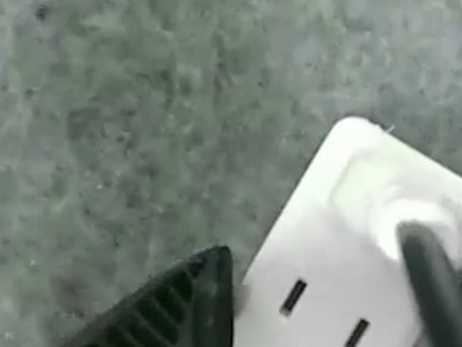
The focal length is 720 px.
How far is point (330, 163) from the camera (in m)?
0.124
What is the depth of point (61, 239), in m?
0.151
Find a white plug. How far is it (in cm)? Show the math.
Position in the image: (327, 309)
Edges: (263, 246), (414, 338)
Size in pixels = sqrt((414 - 263)^2 + (338 - 246)^2) = 177 px
True size ≈ 3.0 cm
Distance from the camera = focal length * true size / size in pixels = 720 * 3.0 / 177 = 12.2 cm
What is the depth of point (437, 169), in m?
0.121
